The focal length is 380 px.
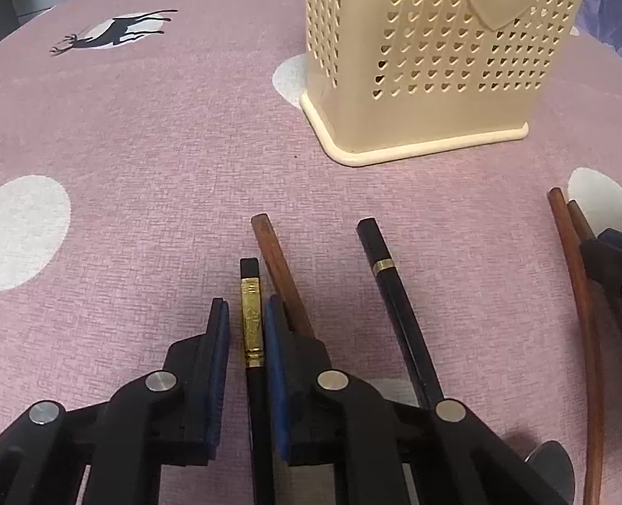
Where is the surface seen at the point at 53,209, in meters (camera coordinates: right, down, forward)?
(-0.120, -0.018, 0.149)

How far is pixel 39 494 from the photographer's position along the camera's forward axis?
40mm

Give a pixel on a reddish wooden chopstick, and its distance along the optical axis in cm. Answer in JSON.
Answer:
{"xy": [278, 268], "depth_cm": 13.9}

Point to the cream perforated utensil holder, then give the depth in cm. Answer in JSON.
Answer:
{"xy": [445, 1], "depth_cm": 11.0}

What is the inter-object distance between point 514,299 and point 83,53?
1.059 ft

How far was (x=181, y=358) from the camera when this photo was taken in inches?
3.42

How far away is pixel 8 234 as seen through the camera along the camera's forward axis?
139mm

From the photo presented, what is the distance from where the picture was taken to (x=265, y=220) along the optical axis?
0.492 feet

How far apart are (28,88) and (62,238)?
0.16 m

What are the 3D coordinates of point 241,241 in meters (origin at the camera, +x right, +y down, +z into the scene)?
(-0.027, -0.004, 0.148)

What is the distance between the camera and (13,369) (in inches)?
4.26

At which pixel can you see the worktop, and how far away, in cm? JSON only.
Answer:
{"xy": [122, 144], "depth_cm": 17.4}

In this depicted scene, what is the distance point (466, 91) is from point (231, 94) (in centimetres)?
12.7

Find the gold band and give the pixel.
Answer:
(253, 330)

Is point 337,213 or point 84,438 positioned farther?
point 337,213

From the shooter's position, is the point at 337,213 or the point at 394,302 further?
the point at 337,213

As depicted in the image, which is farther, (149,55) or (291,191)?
(149,55)

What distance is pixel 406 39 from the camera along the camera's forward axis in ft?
0.40

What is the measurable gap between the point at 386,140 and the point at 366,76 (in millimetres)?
39

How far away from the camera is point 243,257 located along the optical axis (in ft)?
0.47

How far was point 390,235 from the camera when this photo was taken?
15.5 centimetres
